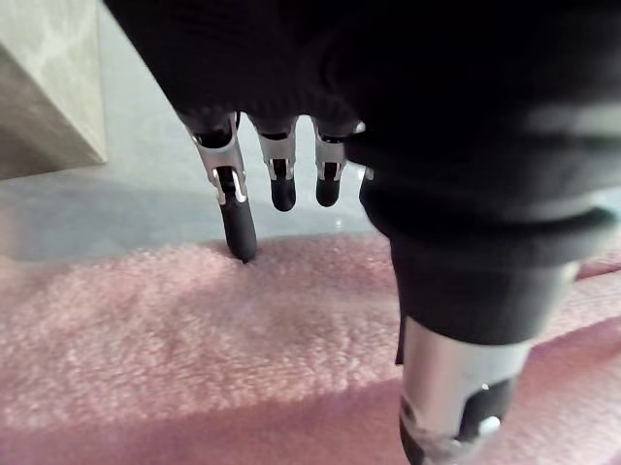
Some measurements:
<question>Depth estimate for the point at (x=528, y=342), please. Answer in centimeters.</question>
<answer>6.3</answer>
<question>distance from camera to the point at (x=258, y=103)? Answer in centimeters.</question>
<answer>7.6</answer>
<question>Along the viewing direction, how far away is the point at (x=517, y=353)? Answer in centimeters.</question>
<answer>6.3</answer>
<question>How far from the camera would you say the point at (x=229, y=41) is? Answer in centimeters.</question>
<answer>6.1</answer>
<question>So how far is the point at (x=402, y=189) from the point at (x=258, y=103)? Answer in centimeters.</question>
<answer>4.4</answer>
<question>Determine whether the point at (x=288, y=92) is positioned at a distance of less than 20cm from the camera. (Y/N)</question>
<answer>Y</answer>
